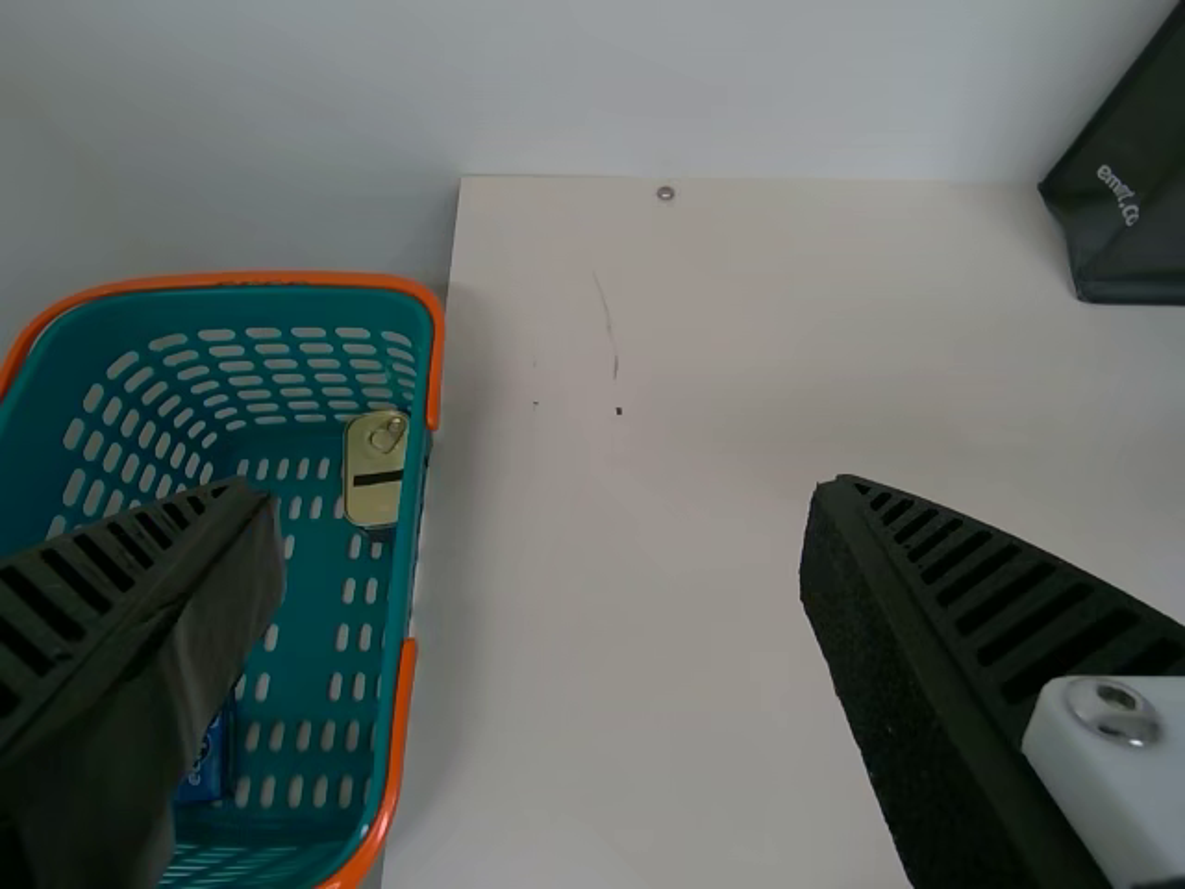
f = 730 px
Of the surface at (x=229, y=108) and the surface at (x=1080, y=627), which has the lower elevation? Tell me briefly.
The surface at (x=229, y=108) is lower.
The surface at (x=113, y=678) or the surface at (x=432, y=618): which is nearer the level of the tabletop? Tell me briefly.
It's the surface at (x=432, y=618).
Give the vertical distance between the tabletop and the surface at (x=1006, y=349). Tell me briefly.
It's 0.0 centimeters up.
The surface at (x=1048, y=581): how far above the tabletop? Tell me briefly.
Its height is 35.9 centimeters.
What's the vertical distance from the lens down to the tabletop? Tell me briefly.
The camera is at 44.0 centimeters.
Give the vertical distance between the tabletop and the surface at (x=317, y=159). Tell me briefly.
Its height is 1.9 centimeters.
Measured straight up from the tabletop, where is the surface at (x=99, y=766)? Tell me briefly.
It's 36.4 centimeters up.
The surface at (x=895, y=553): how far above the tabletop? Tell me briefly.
Its height is 35.2 centimeters.
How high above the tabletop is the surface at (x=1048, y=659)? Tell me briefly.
It's 36.5 centimeters up.
